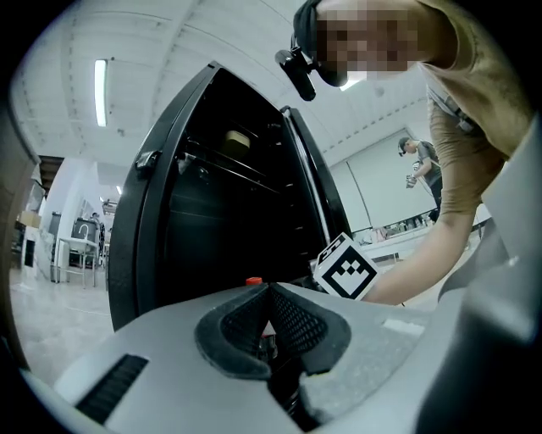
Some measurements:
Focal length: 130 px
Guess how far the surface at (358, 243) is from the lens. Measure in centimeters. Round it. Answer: about 245 centimeters
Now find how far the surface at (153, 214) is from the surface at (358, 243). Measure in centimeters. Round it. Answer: about 318 centimeters
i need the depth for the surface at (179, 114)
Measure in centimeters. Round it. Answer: about 11 centimeters
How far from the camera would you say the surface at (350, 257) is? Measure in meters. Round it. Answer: about 0.13 meters
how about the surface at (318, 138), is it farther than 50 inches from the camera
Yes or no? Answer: yes
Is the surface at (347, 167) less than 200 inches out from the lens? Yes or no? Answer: yes
